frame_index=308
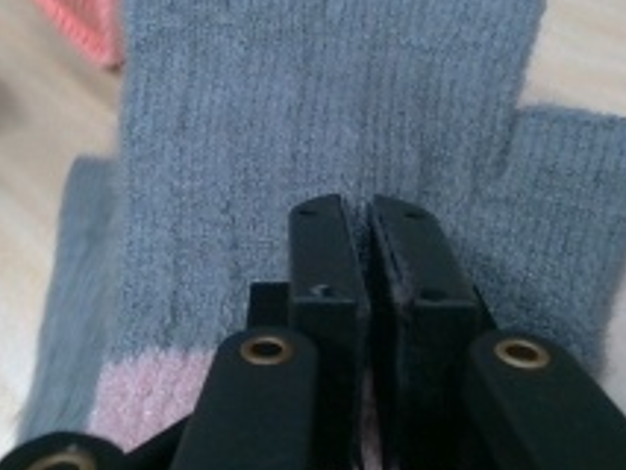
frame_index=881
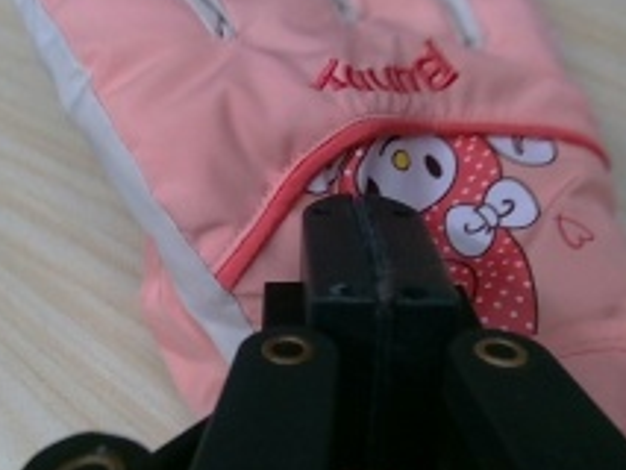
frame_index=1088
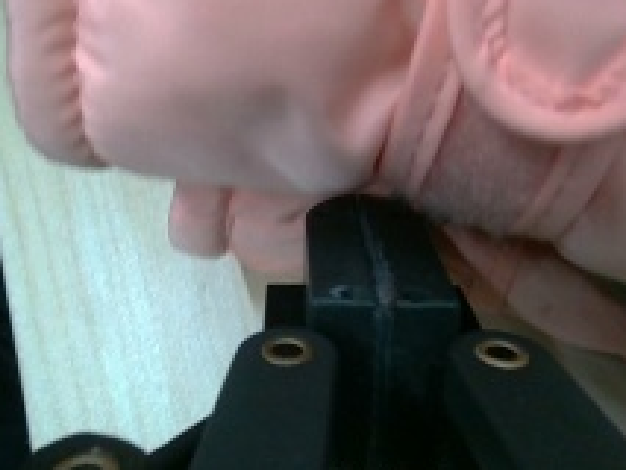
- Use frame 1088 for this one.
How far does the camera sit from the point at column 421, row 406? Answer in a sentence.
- Relative to the camera, the point at column 421, row 406 sits at a depth of 7.9 centimeters.
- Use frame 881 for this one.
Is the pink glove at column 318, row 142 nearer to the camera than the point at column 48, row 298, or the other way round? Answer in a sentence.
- Of the point at column 48, row 298 and the pink glove at column 318, row 142, nearest the camera position is the pink glove at column 318, row 142.
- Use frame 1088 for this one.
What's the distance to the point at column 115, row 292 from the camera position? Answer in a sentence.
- The point at column 115, row 292 has a depth from the camera of 14.6 centimeters.
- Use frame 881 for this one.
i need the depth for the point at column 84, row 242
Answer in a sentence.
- The distance from the camera to the point at column 84, row 242 comes out to 15.7 centimeters.
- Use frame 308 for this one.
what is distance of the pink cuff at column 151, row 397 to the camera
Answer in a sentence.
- The scene depth at the pink cuff at column 151, row 397 is 11.9 centimeters.
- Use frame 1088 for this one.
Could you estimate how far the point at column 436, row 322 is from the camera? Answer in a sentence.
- The distance between the lens and the point at column 436, row 322 is 7.5 centimeters.
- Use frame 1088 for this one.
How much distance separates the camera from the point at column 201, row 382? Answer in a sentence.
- In camera coordinates, the point at column 201, row 382 has a depth of 13.4 centimeters.
